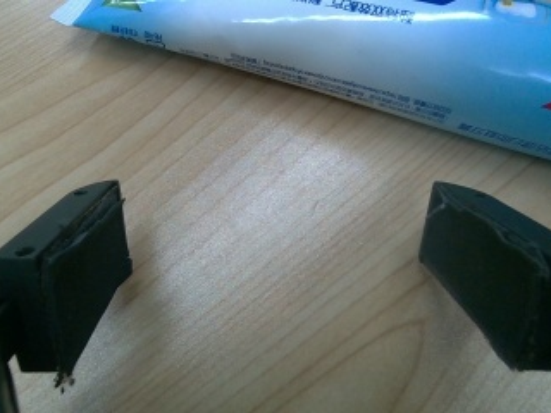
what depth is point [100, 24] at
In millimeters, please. 119 mm
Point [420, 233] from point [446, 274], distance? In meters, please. 0.024 m
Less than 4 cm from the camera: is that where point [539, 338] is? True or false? False
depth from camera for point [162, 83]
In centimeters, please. 12.6 cm
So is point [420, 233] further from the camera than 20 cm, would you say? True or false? False
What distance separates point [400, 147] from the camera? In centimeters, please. 12.2 cm
